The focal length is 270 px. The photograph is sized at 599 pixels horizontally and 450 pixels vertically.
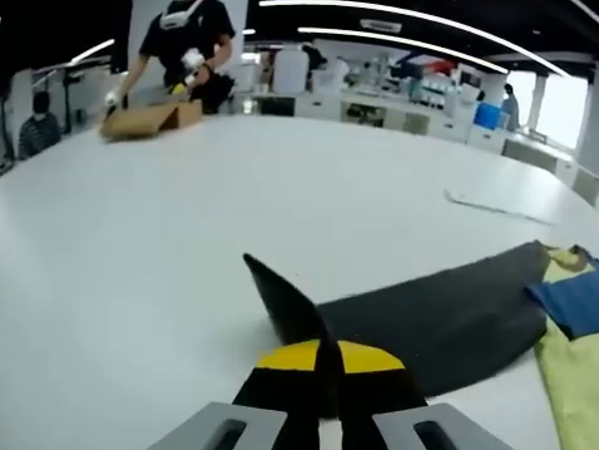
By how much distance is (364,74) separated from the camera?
5475 mm

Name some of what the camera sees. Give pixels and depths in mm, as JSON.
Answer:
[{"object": "dark grey sleeve", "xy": [441, 317], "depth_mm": 200}, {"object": "brown box", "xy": [147, 119], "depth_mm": 723}]

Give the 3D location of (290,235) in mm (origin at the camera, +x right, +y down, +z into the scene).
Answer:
(-11, 12, 311)

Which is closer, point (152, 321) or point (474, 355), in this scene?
point (474, 355)

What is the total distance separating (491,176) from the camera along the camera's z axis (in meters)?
0.57

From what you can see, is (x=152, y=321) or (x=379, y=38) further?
(x=379, y=38)

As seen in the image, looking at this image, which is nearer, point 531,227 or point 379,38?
point 531,227

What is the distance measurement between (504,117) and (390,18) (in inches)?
143.45

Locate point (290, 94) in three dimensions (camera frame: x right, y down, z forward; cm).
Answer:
(-10.2, -113.1, 212.4)

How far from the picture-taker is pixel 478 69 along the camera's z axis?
15.311 feet

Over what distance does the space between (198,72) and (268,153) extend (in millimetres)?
760

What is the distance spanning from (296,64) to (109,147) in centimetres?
182.6

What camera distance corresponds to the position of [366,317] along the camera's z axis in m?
0.21

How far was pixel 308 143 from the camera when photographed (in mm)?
663

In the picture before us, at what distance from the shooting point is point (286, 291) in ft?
0.46

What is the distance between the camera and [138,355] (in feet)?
0.53

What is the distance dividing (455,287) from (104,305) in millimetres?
349

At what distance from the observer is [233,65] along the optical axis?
2.14 meters
